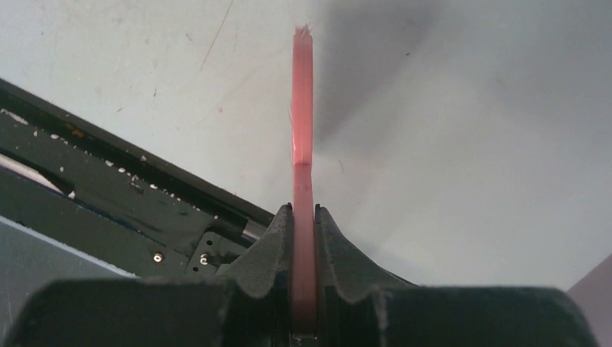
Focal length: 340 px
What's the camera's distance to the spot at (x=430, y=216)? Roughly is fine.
331 millimetres from the camera.
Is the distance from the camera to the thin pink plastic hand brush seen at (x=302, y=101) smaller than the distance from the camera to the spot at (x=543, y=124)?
Yes.
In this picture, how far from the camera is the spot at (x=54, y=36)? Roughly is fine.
283 millimetres, roughly.
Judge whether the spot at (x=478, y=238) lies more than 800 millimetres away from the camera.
No.
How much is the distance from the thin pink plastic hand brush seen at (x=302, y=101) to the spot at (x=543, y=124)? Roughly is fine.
~238 millimetres
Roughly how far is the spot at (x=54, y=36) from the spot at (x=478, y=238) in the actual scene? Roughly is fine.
Somewhere around 427 millimetres.
